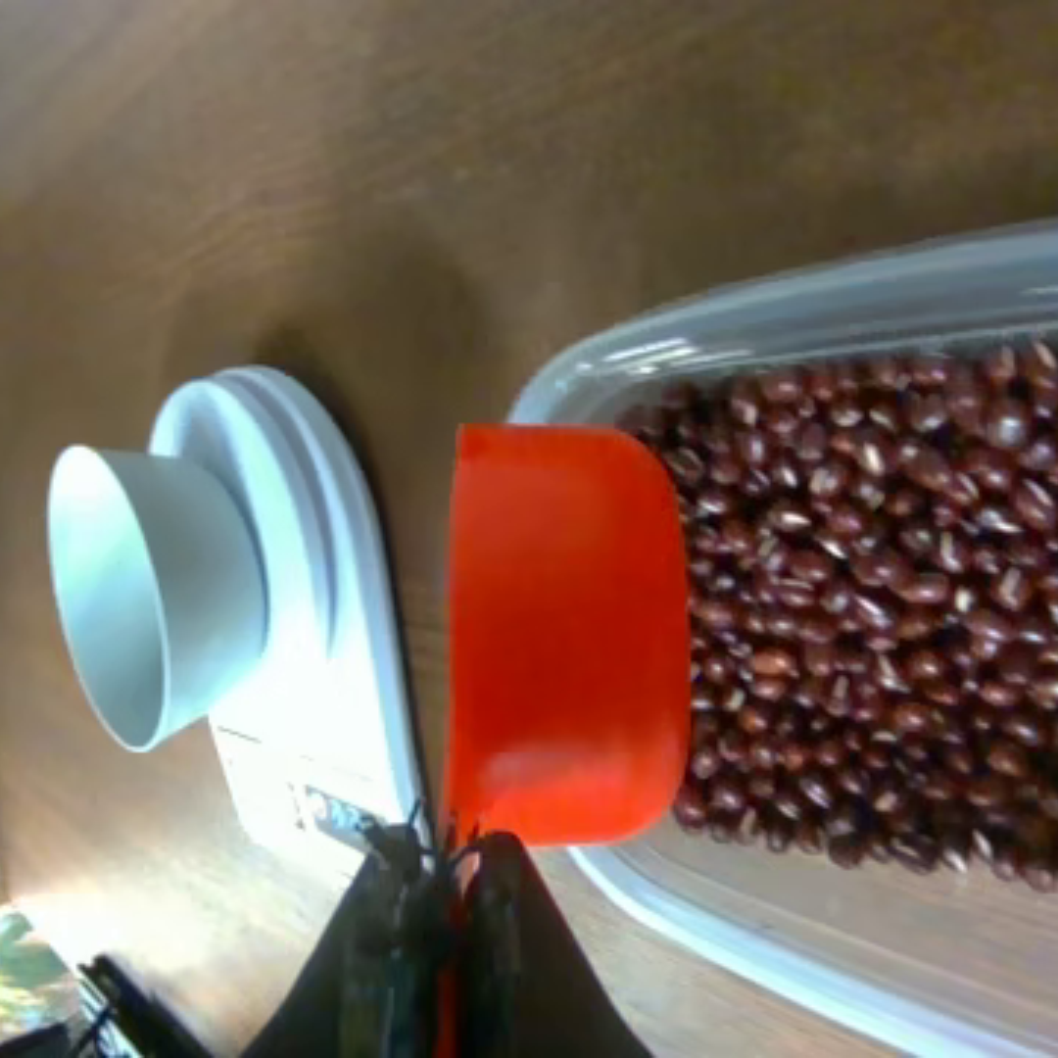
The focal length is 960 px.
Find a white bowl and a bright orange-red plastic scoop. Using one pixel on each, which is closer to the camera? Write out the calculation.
White bowl: at (151, 539), depth ≈ 32.8 cm
Bright orange-red plastic scoop: at (568, 583), depth ≈ 11.7 cm
Compare the depths: 11.7 < 32.8
Closer: bright orange-red plastic scoop
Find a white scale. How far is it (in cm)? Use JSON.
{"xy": [312, 733], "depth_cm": 39.1}
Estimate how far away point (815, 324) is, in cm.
14.2
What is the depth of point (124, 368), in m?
0.545
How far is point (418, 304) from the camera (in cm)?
32.8
